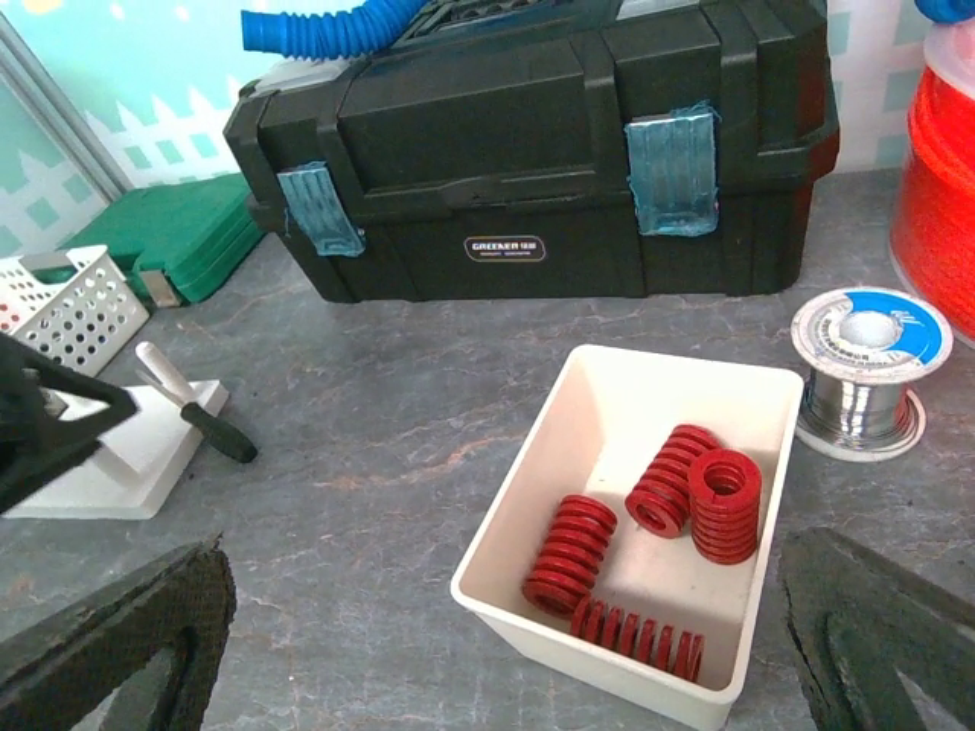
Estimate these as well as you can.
Projected onto the approach axis, the distance from the fingertips to the solder spool at pixel (869,358) comes to 7 inches.
Of the large spring at pixel (637,637) and the black toolbox at pixel (533,137), the manipulator's fingertips sit nearer to the large spring.
The off-center distance of the white tray at pixel (770,399) from the gripper centerline is 5 inches to the right.
Laterally, the solder spool at pixel (869,358) lies away from the gripper tips by 7 inches to the right.
